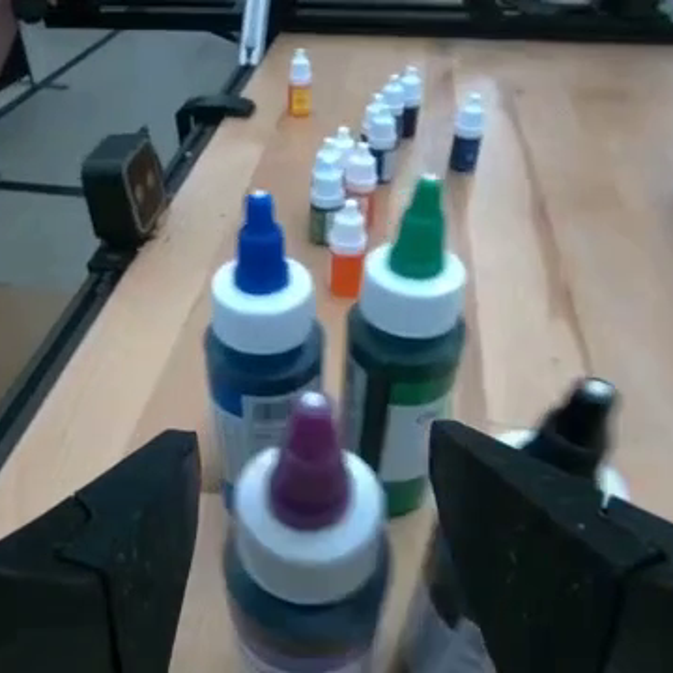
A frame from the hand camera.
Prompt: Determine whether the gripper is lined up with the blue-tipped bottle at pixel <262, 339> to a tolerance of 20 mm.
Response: Yes

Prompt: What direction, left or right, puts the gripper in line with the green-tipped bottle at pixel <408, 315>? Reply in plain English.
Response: The green-tipped bottle at pixel <408, 315> is positioned to the gripper's right.

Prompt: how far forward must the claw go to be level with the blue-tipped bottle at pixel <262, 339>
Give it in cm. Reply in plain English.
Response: In the gripper's forward direction, the gap from the tips to the blue-tipped bottle at pixel <262, 339> measures 5.3 cm.

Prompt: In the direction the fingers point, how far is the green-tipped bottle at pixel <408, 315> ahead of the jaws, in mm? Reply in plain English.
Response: The forward offset of the green-tipped bottle at pixel <408, 315> from the gripper's fingertips along the gripper's pointing direction is 57 mm.

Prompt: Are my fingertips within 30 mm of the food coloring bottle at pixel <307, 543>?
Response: Yes

